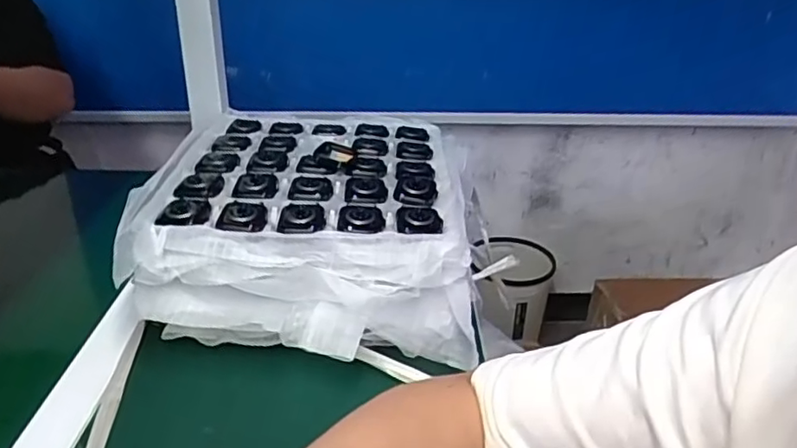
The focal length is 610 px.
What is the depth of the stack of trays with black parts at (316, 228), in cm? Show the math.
Endpoints: (114, 239), (471, 260)
Actual size ≈ 33.9 cm
Apparent size = sqrt((471 - 114)^2 + (260 - 239)^2) = 358 px
Distance = focal length * actual size / apparent size = 610 * 33.9 / 358 = 57.8 cm
